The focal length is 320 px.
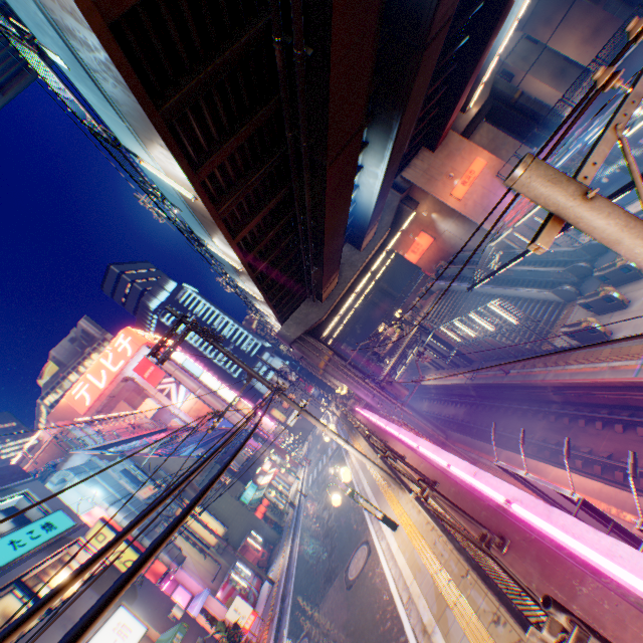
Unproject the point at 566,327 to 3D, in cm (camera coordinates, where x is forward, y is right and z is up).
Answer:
(1733, 1319, -30)

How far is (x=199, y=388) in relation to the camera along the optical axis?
46969 millimetres

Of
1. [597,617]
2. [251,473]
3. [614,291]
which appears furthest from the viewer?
[251,473]

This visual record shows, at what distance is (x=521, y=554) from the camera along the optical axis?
12.6ft

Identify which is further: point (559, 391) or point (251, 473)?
point (251, 473)

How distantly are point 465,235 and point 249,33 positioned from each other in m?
27.1

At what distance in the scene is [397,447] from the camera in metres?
10.1

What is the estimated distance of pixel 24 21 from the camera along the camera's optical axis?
5.42m

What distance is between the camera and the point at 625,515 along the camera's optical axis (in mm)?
10164

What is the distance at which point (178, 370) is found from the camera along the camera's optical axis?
156 ft

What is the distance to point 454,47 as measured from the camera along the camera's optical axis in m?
19.2

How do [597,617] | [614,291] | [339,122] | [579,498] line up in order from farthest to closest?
[614,291] > [339,122] > [579,498] > [597,617]

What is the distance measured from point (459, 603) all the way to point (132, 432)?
37357 mm

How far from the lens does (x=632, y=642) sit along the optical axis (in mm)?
2502

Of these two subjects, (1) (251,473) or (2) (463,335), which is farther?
(1) (251,473)

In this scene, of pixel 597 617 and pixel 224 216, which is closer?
pixel 597 617

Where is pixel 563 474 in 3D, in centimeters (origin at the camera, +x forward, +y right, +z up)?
(1320, 992, -629)

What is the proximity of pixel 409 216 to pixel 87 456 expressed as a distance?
33063 millimetres

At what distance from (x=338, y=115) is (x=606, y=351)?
16494 millimetres

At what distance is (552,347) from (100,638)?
23.9 metres

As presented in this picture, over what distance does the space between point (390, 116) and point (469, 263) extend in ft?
67.1

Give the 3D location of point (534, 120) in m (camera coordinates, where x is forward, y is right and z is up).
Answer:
(30.75, 20.42, 19.27)

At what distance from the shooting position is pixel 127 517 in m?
17.4
